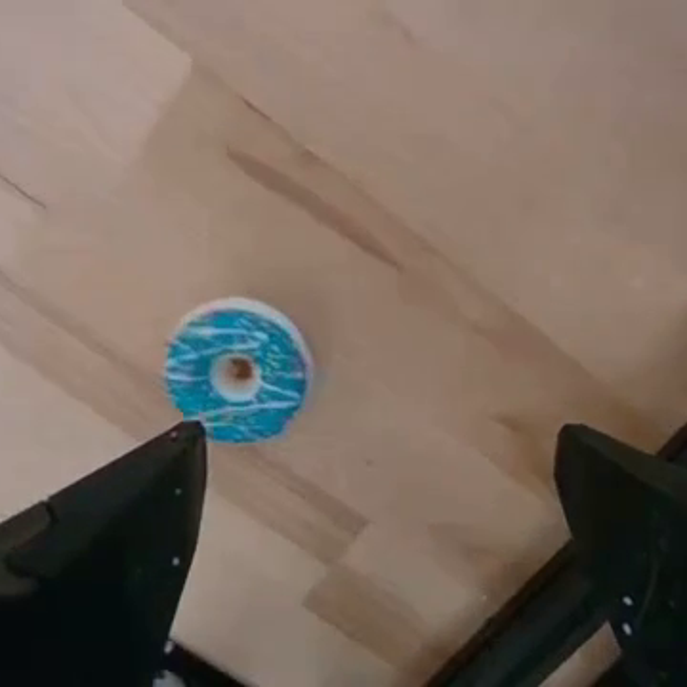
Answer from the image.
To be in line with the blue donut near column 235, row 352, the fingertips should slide 4.2 cm to the left.
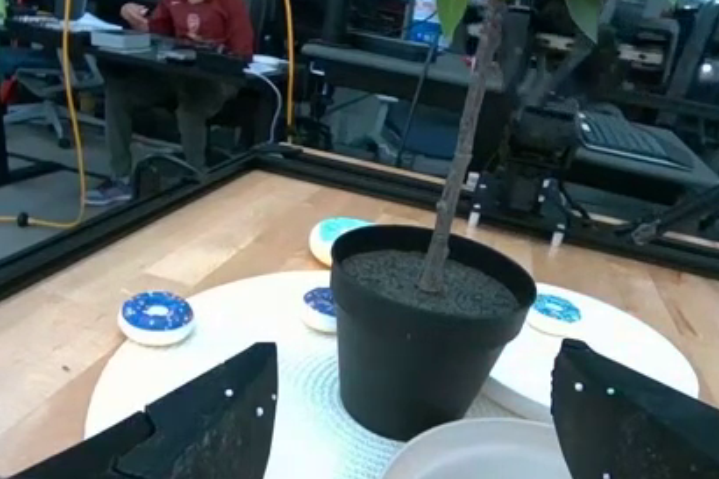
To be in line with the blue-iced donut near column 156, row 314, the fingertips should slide 15.4 cm to the left.
